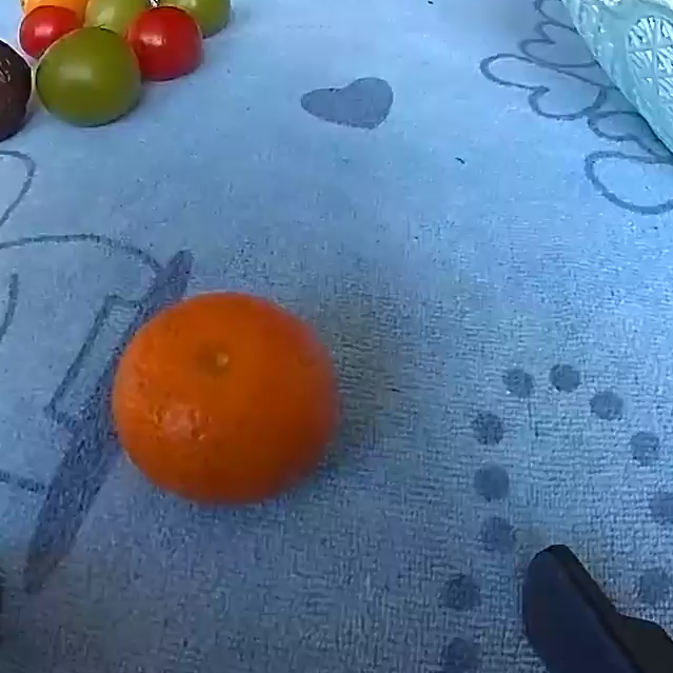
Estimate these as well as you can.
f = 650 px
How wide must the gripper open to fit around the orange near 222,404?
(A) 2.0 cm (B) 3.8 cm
B
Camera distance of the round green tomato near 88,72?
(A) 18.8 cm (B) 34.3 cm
A
